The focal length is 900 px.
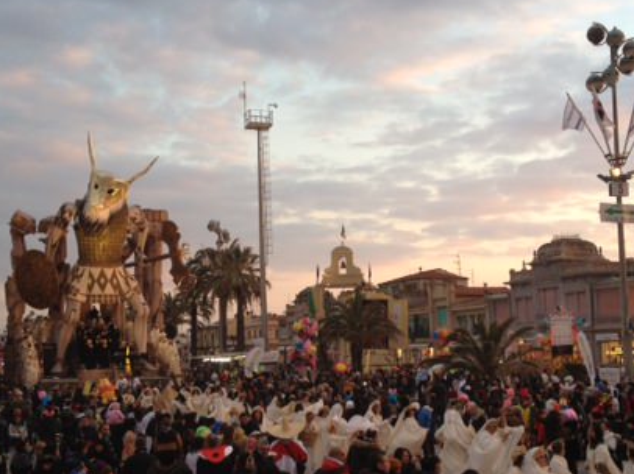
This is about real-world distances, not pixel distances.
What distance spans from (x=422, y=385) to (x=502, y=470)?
53.2 ft

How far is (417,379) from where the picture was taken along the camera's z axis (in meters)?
30.9

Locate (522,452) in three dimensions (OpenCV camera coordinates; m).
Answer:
(2.34, 2.47, 10.03)

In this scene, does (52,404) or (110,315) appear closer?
(52,404)

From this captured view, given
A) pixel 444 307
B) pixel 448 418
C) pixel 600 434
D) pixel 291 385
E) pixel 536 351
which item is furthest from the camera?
pixel 444 307

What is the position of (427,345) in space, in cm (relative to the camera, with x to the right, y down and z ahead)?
(906, 894, 7318)

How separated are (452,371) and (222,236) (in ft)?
94.6

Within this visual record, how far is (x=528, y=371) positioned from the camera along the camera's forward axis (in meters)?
30.2

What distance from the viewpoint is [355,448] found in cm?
844

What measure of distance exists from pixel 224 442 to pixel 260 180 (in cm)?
4105

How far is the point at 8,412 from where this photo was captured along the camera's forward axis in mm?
19217

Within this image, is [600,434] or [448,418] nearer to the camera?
[600,434]

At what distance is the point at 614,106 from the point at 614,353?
36634mm

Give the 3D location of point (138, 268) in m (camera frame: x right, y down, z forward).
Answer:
(-8.89, 1.61, 45.10)

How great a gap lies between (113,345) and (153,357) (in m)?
1.93

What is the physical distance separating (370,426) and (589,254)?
181ft

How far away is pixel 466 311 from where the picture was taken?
7341 centimetres

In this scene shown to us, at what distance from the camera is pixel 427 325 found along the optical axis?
79026 mm

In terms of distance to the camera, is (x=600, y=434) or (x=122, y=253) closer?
(x=600, y=434)

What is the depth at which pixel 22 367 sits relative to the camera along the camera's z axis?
38183 millimetres

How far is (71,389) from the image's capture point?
119ft

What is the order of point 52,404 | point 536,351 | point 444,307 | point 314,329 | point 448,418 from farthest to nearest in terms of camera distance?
point 444,307
point 314,329
point 536,351
point 52,404
point 448,418

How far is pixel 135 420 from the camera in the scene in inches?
687
